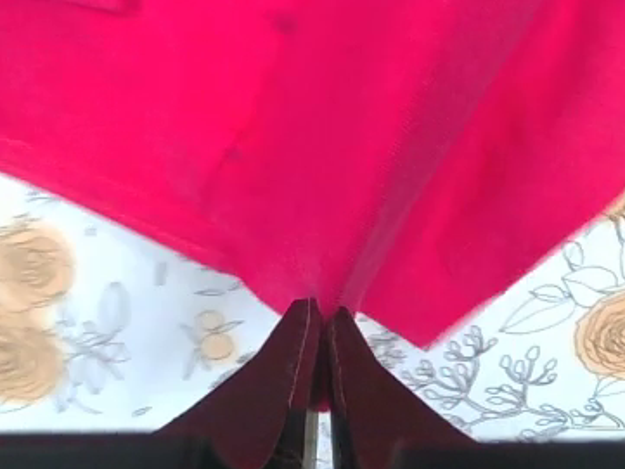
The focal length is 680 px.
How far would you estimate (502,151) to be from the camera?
0.627ft

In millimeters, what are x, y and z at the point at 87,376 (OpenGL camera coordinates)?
(-81, -51, -246)

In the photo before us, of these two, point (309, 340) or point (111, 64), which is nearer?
point (309, 340)

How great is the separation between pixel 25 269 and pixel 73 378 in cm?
4.6

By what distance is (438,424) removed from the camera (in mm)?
84

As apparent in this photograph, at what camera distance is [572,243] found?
0.693ft

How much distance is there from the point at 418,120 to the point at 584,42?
4.8cm

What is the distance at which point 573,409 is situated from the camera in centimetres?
24.3

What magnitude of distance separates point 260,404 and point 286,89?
123 mm

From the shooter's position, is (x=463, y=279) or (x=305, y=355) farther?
(x=463, y=279)

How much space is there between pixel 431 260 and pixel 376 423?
5.16 inches

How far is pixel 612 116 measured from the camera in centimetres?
18.3

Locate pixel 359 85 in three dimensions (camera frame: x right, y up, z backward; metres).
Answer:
(0.013, 0.040, -0.181)

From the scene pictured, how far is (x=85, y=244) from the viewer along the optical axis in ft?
0.72

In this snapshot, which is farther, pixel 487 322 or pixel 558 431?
pixel 558 431

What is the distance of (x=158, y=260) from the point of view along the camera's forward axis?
22.1 centimetres

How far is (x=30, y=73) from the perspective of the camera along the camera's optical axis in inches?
7.69

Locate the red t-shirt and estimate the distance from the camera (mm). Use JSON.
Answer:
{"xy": [355, 38], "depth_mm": 179}
